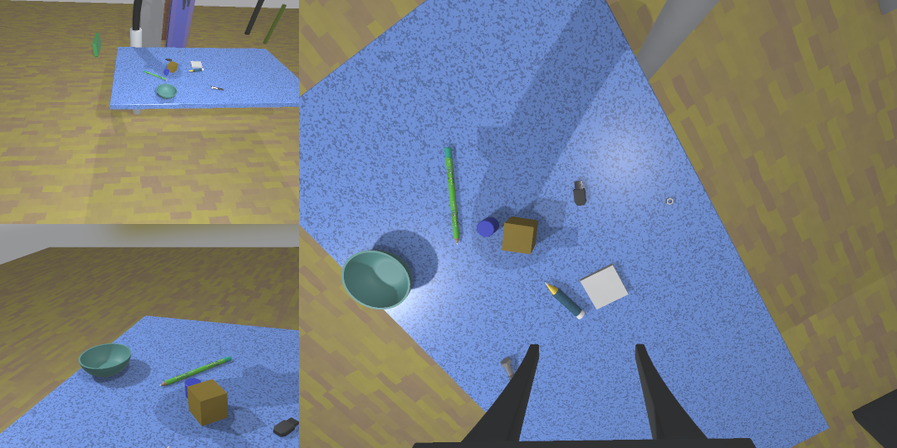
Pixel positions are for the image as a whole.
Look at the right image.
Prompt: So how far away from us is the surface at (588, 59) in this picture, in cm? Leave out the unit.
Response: 35.9

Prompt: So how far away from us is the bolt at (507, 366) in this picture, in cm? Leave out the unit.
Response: 45.7

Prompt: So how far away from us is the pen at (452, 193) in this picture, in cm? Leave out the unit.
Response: 38.5

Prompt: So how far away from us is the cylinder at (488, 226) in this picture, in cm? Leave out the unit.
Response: 38.3

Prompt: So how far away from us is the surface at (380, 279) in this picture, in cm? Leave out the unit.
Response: 41.4

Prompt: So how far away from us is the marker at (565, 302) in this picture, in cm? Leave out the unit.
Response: 43.0

